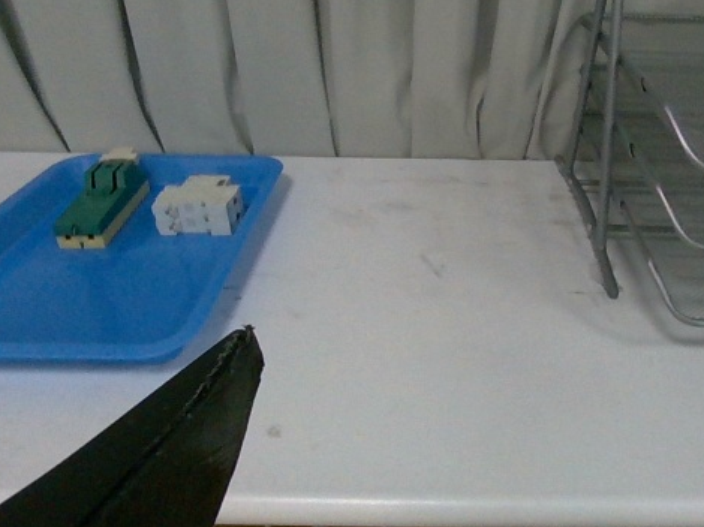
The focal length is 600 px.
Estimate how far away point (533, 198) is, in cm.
67.5
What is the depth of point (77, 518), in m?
0.06
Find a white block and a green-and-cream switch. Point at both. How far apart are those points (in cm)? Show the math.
White block: at (196, 208), depth ≈ 58.2 cm
Green-and-cream switch: at (102, 202), depth ≈ 59.0 cm
Difference across the image ≈ 9.8 cm
Depth difference = 59.0 − 58.2 = 0.8 cm
Total distance = √(difference across the image² + depth difference²) = √(9.8² + 0.8²) = 9.8 cm
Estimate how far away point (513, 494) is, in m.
0.36
